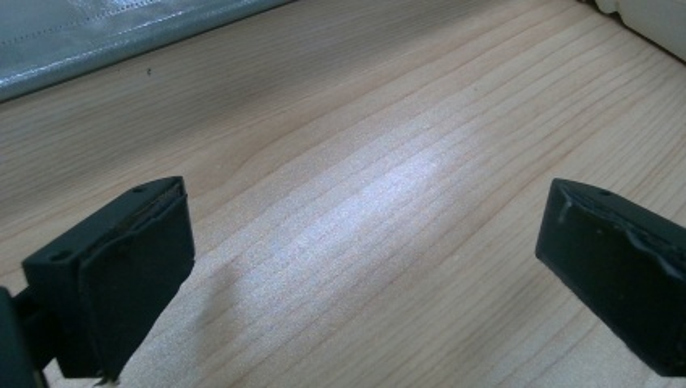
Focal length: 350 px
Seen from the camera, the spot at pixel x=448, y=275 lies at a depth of 4.8 inches.
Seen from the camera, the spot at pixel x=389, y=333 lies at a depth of 4.4 inches.
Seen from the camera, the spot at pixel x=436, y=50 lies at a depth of 7.0 inches.
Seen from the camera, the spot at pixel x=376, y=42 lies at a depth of 6.9 inches.
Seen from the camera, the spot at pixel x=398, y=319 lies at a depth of 4.5 inches.
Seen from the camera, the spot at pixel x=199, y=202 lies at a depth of 5.0 inches.
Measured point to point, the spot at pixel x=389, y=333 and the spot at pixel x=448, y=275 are 1.2 inches apart.
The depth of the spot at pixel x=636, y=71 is 7.2 inches.
